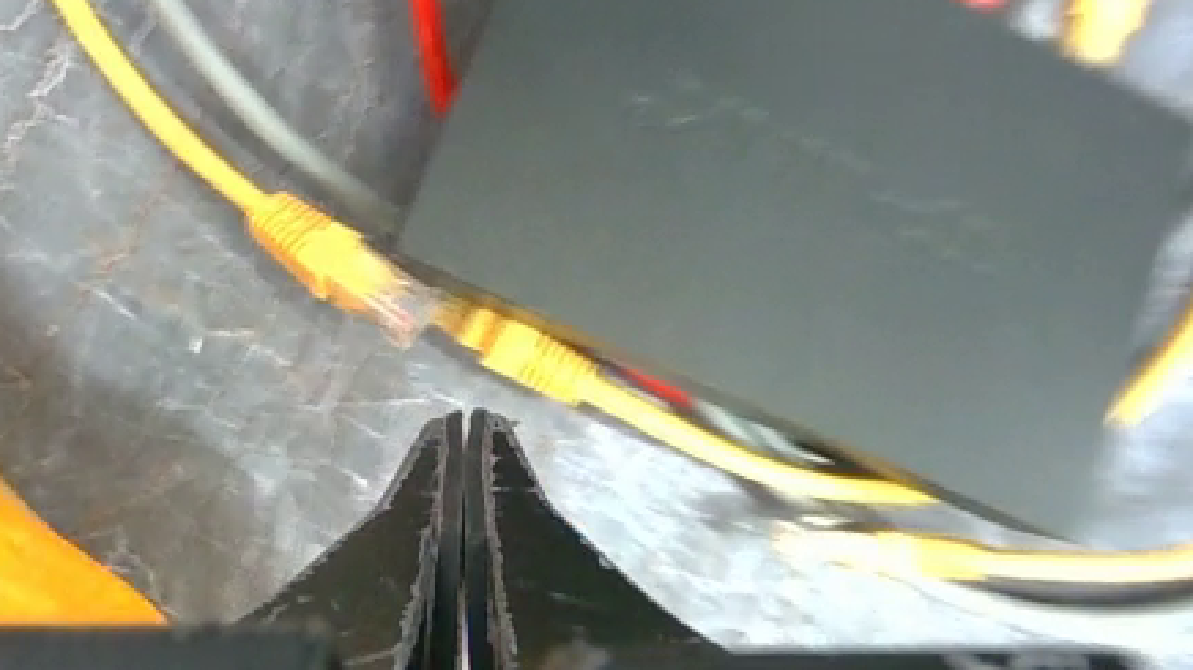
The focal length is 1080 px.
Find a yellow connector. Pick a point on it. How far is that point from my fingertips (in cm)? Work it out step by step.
Where the fingertips would meet: at (465, 442), depth ~ 14.9 cm
Yellow connector: at (332, 261), depth ~ 21.1 cm
Ahead = object depth - fingertip depth = 21.1 - 14.9 = 6.2 cm
Right of the fingertips ~ -2.7 cm
Down from the fingertips ~ -2.8 cm
Distance = sqrt(ahead**2 + right**2 + down**2) = sqrt(6.2**2 + (-2.7)**2 + (-2.8)**2) = 7.3 cm
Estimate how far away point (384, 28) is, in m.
0.246
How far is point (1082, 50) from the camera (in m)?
0.241
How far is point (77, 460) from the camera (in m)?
0.235
